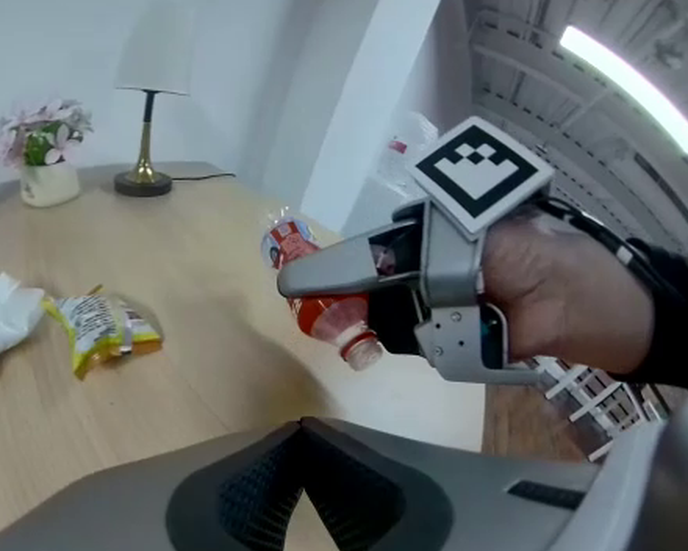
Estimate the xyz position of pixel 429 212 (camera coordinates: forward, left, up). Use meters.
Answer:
(0.131, -0.048, 0.035)

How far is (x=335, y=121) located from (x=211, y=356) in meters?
0.94

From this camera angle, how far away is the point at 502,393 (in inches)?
66.43

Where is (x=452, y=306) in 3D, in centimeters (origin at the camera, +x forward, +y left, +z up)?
(12.7, -6.0, -1.6)

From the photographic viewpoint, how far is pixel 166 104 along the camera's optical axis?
1.599 feet

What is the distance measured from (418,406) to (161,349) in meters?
0.27

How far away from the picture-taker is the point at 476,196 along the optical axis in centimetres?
12.1

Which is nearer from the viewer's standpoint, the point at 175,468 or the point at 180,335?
the point at 175,468

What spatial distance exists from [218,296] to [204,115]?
0.73m

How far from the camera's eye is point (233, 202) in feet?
1.63

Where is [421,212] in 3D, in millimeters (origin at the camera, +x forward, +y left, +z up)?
(139, -46, 37)

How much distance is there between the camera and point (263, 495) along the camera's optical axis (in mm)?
56

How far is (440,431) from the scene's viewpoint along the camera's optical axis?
227 millimetres

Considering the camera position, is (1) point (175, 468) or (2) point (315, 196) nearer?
(1) point (175, 468)

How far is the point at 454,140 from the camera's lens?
0.14 meters

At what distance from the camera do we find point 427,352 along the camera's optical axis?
13.8 cm

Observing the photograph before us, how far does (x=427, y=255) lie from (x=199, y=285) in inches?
9.70

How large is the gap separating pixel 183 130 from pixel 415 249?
32.39 inches

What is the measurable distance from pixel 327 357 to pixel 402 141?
1.50m

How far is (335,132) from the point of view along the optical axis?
0.88m

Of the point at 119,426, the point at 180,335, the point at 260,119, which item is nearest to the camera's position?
the point at 119,426

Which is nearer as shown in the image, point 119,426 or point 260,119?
point 119,426

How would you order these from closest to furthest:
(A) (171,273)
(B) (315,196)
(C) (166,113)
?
1. (A) (171,273)
2. (C) (166,113)
3. (B) (315,196)
